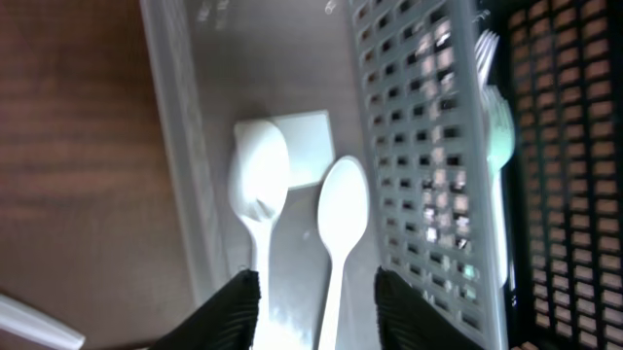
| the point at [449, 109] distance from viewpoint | 5.8 inches |
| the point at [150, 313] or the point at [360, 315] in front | the point at [150, 313] |
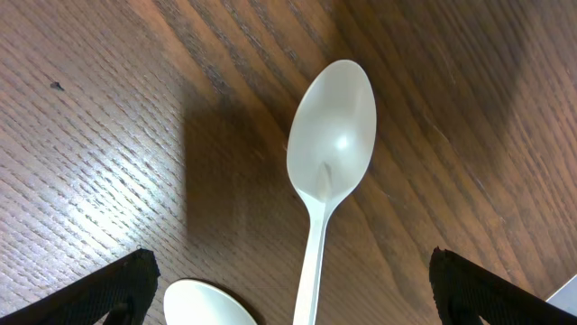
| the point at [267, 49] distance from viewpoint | 4.8 inches |
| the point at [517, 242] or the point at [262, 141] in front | the point at [262, 141] |
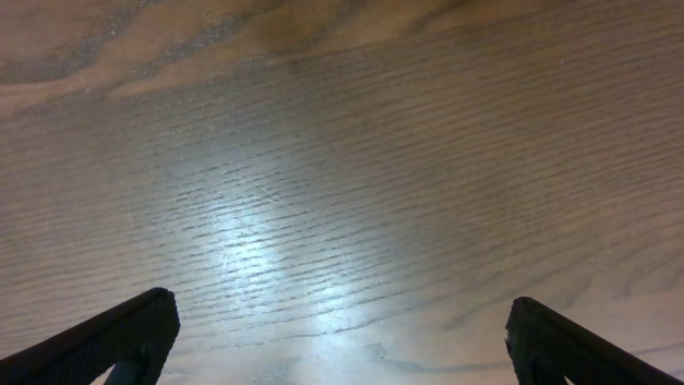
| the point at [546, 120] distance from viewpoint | 7.1 inches |
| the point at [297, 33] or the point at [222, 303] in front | the point at [297, 33] |
